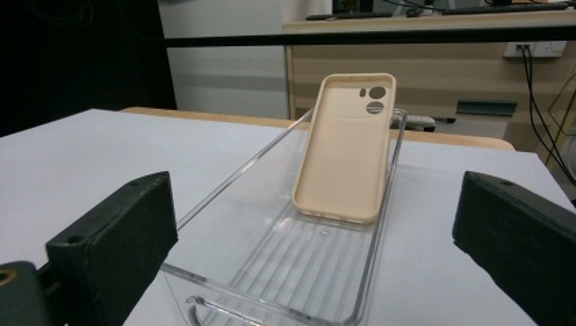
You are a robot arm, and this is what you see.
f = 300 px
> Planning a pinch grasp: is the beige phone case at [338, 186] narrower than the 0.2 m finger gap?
yep
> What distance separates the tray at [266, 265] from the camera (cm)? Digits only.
21.9
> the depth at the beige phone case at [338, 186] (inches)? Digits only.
10.7
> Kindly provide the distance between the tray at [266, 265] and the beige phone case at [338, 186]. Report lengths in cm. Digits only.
9.8
